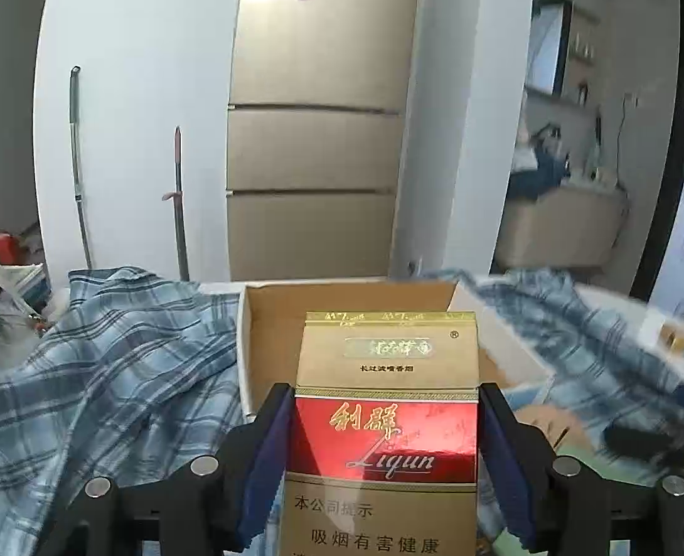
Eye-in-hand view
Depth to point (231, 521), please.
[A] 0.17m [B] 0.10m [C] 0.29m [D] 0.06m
[D]
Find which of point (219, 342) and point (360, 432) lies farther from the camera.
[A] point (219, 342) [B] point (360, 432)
[A]
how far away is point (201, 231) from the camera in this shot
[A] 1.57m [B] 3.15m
[A]
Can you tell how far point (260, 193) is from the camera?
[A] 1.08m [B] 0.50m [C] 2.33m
[A]
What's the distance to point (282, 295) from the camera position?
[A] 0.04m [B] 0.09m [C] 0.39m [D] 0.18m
[C]
